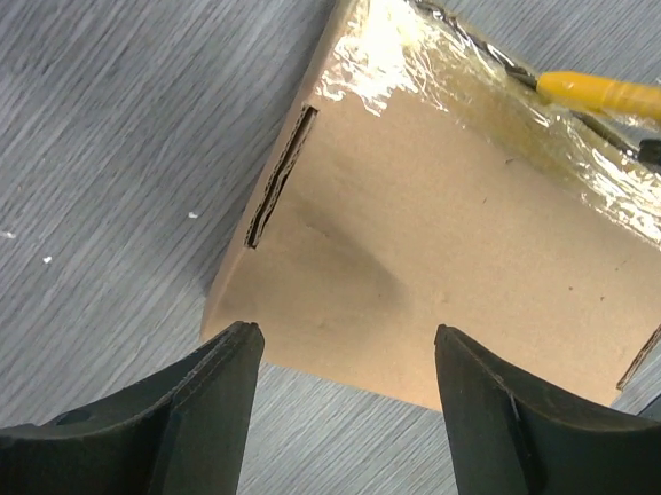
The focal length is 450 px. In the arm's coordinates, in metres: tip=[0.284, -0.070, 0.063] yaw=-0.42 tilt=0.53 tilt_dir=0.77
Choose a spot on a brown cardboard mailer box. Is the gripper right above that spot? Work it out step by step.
Brown cardboard mailer box: pixel (427, 195)
Going straight down, the gripper lands at: (335, 306)
Gap right in the picture ≈ 0.034 m
Gap up in the picture ≈ 0.040 m
Picture right, in the arm's axes = (cos(yaw), sin(yaw)) = (cos(-0.42), sin(-0.42)) = (0.913, -0.408)
Picture up, in the arm's axes = (-sin(yaw), cos(yaw)) = (0.408, 0.913)
Move = gap right × picture right + gap up × picture up = 0.034 × (0.913, -0.408) + 0.040 × (0.408, 0.913) = (0.047, 0.023) m
Goal = tip + move = (0.284, -0.070) + (0.047, 0.023) = (0.331, -0.047) m
Length of the move = √(0.047² + 0.023²) = 0.052 m
Lined up (within 0.02 m)? 0.052 ≥ 0.02, so no
